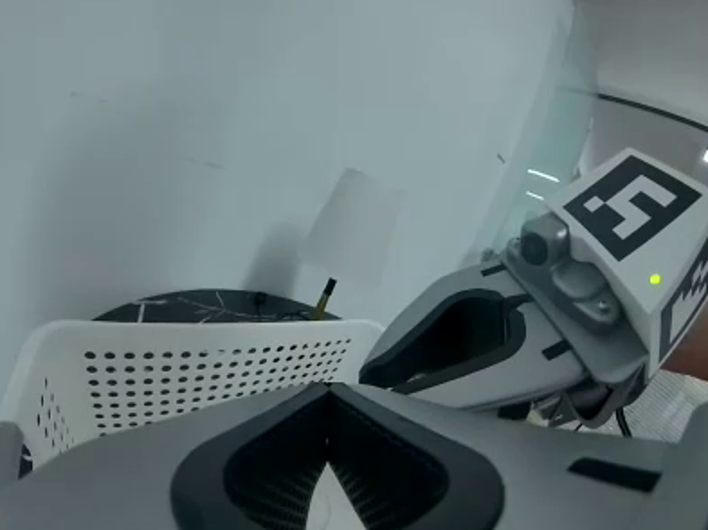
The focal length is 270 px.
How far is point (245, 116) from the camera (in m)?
0.51
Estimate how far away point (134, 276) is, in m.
0.52
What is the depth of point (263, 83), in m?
0.50
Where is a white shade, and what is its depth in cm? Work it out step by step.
Location: (350, 238)
Edge pixels: (334, 276), (379, 182)
Size in the image = sqrt((379 - 334)^2 + (276 - 182)^2) = 104 px
Physical size: about 17.0 cm
Distance = focal length * physical size / size in the image = 270 * 17.0 / 104 = 44.1 cm
